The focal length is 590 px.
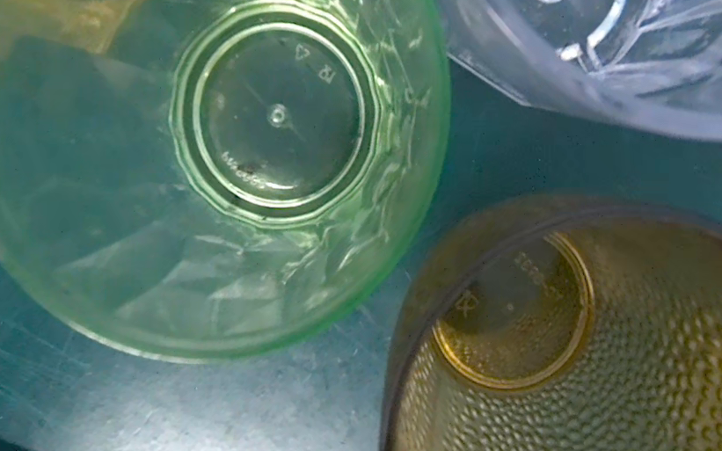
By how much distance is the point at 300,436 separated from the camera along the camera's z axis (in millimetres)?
174

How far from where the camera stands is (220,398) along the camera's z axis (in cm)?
17.3

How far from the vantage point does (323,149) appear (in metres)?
0.157

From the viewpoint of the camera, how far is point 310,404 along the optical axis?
0.173m

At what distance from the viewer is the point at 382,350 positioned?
0.559ft

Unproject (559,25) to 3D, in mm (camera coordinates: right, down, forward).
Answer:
(53, -50, 152)

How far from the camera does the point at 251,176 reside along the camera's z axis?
6.18 inches

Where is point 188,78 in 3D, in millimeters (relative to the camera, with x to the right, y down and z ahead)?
(-42, -34, 146)

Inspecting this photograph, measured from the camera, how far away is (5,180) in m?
0.091

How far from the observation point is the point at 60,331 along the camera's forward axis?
0.172m

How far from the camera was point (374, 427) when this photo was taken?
0.568 feet
